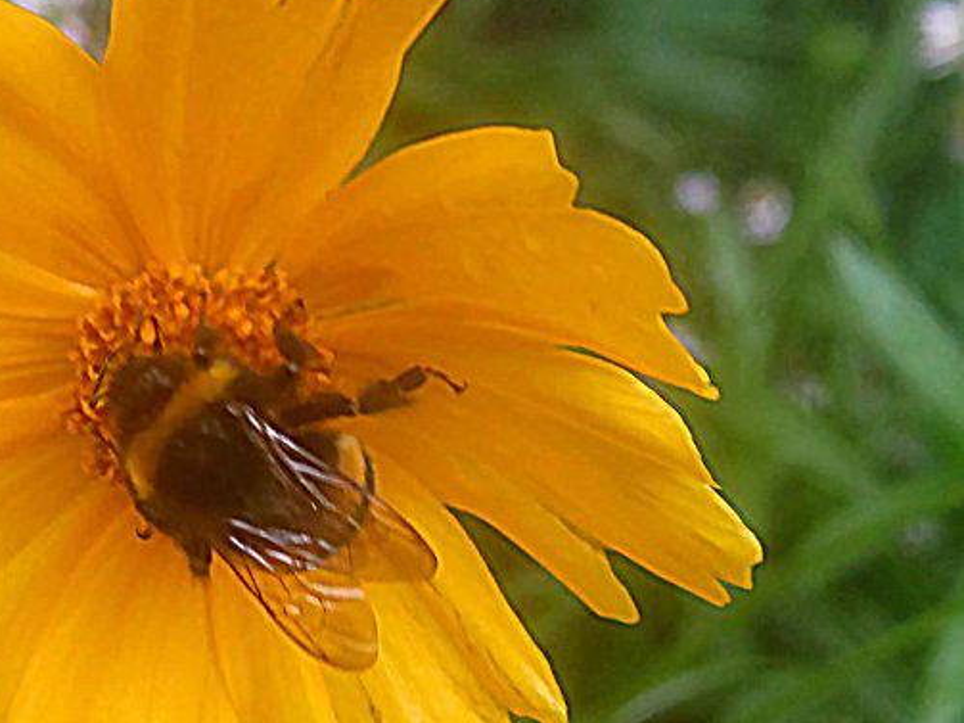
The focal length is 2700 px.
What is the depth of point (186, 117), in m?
0.122
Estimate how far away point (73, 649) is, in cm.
13.0
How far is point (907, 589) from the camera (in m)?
0.186
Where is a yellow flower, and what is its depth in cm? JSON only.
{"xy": [27, 449], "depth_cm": 13.4}
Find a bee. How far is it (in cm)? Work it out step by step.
Position in the image: (267, 482)
Edge pixels: (137, 351), (374, 658)
Size in the image = sqrt((374 - 137)**2 + (658 - 351)**2) = 388 px
True size ~ 1.9 cm
Distance = focal length * true size / size in the image = 2700 * 1.9 / 388 = 13.2 cm
